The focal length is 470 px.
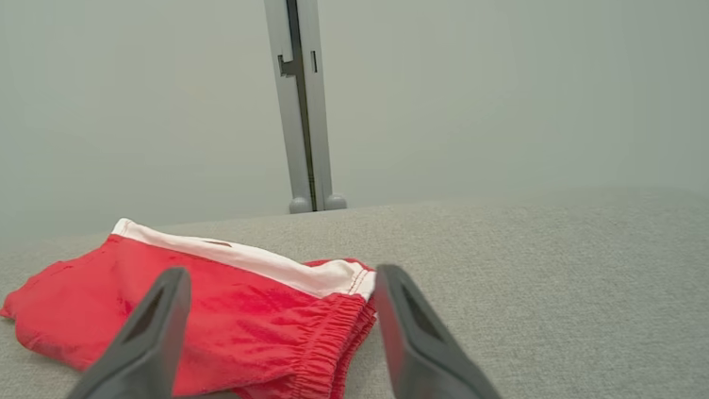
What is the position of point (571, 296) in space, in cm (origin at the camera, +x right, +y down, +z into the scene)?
(14.9, 6.9, 35.0)

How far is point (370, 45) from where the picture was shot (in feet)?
2.663

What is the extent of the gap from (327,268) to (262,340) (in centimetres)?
7.6

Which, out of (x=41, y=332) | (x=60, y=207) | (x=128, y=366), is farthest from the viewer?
(x=60, y=207)

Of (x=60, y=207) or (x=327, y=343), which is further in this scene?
(x=60, y=207)

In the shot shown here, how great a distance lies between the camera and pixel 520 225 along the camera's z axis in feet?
1.505

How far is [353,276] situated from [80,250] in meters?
0.345

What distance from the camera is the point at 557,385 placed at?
0.902ft

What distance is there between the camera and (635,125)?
0.883 metres

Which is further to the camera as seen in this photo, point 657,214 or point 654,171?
point 654,171

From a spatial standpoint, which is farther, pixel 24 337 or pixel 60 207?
pixel 60 207

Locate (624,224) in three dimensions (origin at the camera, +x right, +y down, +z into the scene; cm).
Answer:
(23.1, 2.4, 45.0)

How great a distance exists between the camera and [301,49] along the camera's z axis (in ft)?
2.687

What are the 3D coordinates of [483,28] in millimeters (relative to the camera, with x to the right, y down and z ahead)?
(199, -268, 812)

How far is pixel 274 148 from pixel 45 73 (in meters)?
0.444

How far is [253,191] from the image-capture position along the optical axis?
35.20 inches

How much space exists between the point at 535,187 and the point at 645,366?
653 millimetres

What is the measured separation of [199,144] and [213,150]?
29 mm

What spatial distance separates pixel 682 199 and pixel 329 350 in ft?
1.424

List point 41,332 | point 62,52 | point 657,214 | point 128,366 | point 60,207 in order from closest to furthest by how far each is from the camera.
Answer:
point 128,366
point 41,332
point 657,214
point 62,52
point 60,207

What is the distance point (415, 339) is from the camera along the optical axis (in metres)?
0.086

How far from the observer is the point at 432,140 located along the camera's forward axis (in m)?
0.874

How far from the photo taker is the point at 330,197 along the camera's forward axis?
90.4 centimetres
